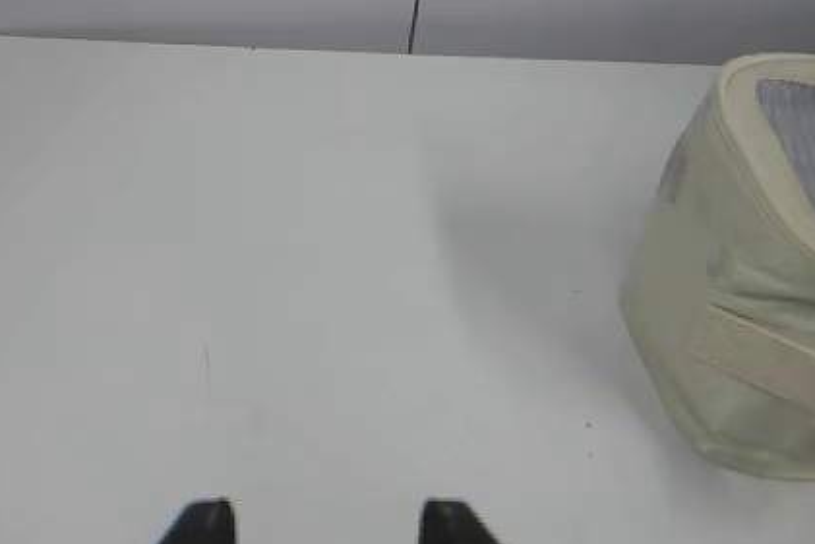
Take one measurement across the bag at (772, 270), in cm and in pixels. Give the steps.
True span ≈ 19.4 cm
Endpoints: (772, 55), (772, 479)
Span in pixels = 479 - 55 = 424 px
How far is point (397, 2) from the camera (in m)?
0.730
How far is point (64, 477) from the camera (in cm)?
43.2
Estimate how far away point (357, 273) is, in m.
0.540
